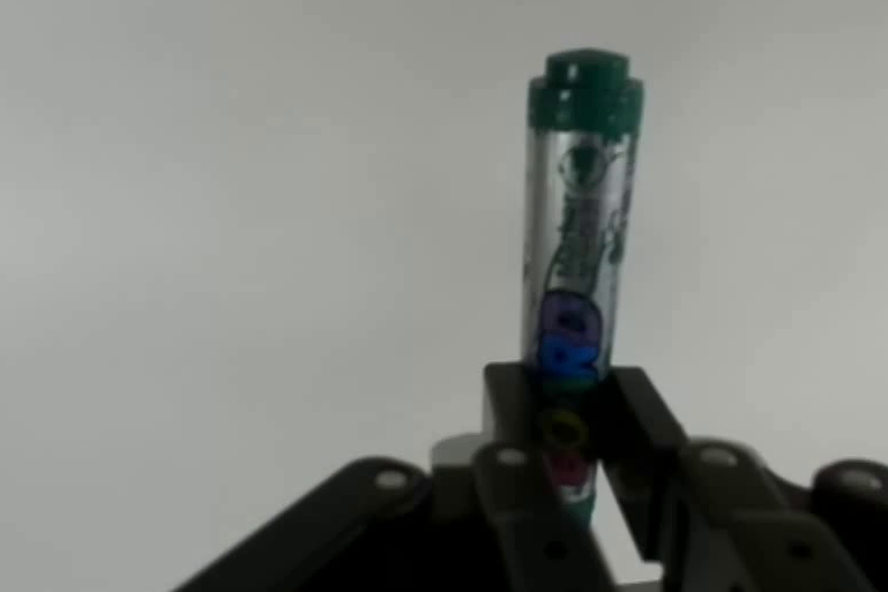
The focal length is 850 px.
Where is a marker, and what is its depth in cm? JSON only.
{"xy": [584, 217], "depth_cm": 14.7}
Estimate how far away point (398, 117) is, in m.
0.305
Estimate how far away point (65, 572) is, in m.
0.521
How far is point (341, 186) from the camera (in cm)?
32.6
